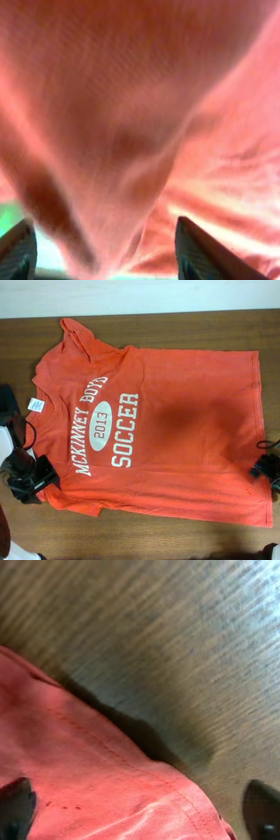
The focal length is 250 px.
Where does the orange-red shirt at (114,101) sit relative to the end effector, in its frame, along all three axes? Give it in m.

Right 0.00 m, then up 0.05 m, then forward 0.00 m

